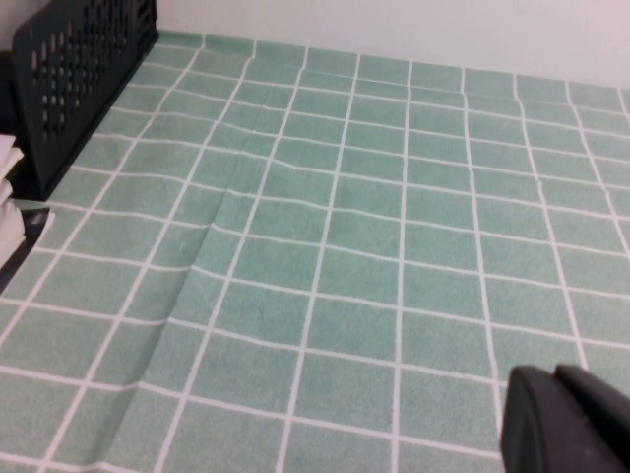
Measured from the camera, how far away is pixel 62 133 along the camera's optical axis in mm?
378

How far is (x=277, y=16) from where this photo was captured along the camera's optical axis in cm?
56.1

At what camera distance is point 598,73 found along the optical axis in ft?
1.91

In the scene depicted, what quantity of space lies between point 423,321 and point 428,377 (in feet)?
0.12

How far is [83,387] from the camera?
27.2 cm

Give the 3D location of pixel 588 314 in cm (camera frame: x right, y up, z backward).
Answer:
(16.2, -4.1, -34.8)

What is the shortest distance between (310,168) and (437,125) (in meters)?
0.13

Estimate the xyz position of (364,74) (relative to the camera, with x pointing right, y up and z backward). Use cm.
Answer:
(5.2, 15.5, -54.7)

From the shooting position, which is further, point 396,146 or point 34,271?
point 396,146

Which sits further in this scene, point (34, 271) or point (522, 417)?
point (34, 271)

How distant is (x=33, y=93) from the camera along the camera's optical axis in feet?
1.09

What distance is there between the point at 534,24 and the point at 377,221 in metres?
0.30

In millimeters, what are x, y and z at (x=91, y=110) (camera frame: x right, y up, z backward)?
(-152, 93, -420)

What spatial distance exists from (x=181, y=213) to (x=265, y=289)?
82 mm

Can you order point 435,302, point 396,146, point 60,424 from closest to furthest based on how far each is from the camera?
point 60,424 → point 435,302 → point 396,146

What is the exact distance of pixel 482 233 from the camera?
0.39 metres

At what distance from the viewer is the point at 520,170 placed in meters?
0.46

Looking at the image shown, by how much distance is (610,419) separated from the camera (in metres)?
0.09

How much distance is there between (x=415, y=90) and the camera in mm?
535

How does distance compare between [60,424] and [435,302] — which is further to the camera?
[435,302]

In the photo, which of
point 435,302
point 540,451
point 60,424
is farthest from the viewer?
point 435,302

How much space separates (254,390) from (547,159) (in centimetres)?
31.6

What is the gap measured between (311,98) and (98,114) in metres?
0.17
